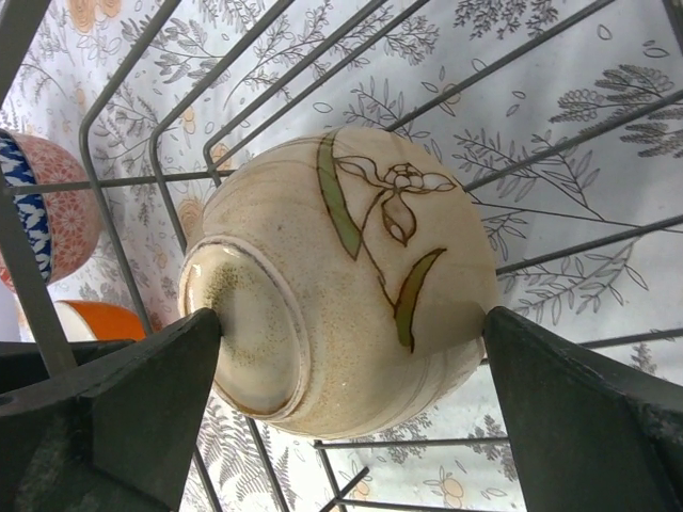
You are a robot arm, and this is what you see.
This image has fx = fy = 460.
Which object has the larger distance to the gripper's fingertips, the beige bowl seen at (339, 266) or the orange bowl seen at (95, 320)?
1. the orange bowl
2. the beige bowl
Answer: 1
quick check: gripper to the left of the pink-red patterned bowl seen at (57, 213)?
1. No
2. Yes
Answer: 1
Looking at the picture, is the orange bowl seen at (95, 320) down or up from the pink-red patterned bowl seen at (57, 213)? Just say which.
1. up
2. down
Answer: 2
